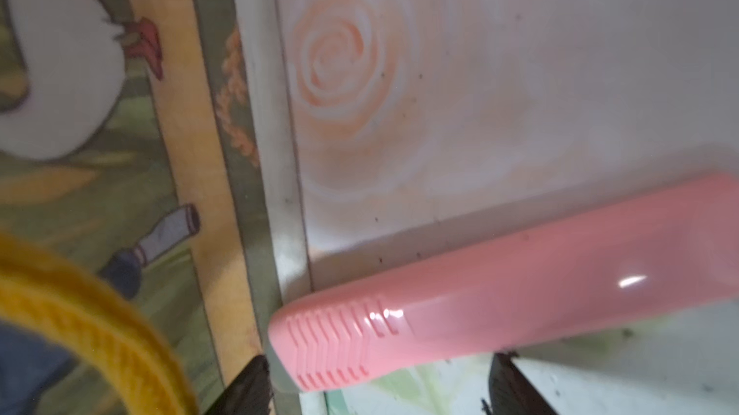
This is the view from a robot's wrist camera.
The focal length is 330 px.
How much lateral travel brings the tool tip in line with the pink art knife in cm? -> Right: 3.7 centimeters
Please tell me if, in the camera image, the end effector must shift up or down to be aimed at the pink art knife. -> Up
